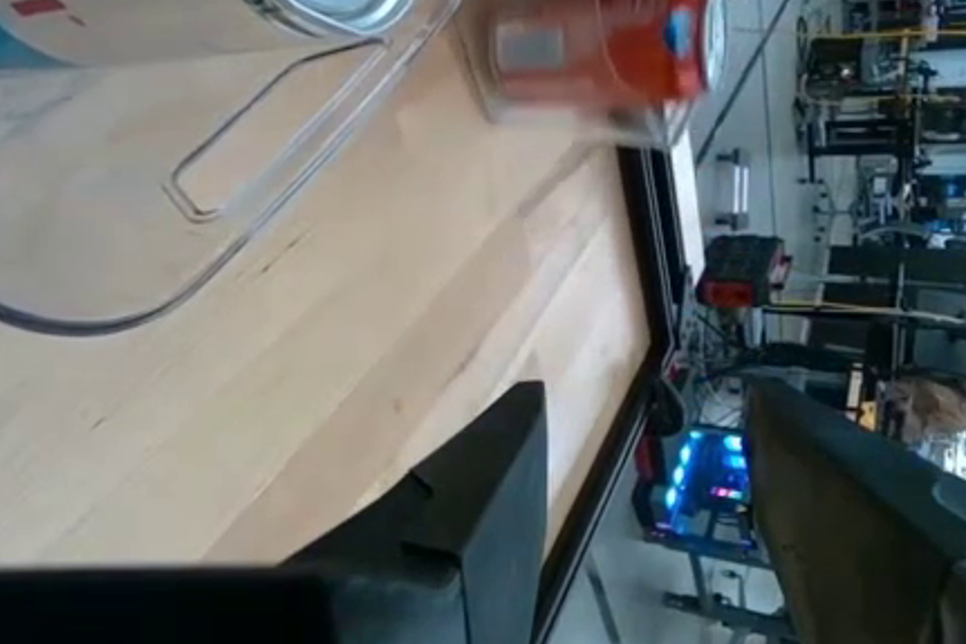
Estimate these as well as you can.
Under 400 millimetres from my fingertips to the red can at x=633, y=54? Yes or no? yes
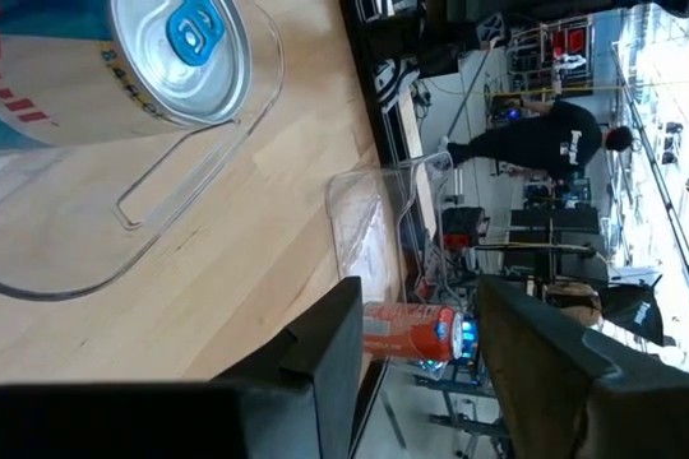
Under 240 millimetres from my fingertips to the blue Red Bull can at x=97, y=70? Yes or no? yes
